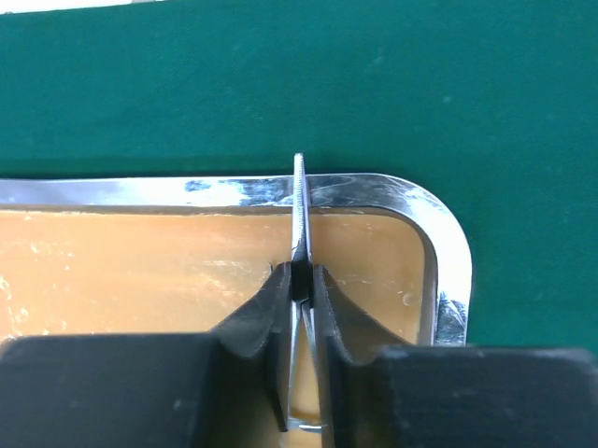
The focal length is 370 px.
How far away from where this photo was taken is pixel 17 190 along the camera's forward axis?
0.165 metres

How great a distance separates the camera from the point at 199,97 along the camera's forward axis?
5.69 inches

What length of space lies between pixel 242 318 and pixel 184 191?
8.0cm

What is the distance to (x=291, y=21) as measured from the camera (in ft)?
0.428

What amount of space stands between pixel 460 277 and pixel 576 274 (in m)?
0.043

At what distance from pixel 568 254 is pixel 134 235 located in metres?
0.179

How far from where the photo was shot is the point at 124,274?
17.4cm

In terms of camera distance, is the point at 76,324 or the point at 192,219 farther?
the point at 76,324

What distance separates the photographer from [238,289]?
0.164m

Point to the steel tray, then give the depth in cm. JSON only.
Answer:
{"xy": [448, 252], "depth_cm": 13.8}

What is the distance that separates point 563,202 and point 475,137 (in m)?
0.040

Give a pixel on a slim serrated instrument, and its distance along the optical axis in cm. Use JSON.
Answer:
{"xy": [299, 187], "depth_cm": 14.0}

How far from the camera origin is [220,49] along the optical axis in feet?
0.453

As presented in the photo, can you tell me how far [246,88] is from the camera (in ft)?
0.460

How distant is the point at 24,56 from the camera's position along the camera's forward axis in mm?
154

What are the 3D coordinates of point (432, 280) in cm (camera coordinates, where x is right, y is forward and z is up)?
(4.9, 14.2, -2.0)

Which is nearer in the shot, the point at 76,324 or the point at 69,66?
the point at 69,66

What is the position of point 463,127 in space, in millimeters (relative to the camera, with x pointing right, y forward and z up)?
(56, 130, 36)

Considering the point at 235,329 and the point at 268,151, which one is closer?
the point at 235,329
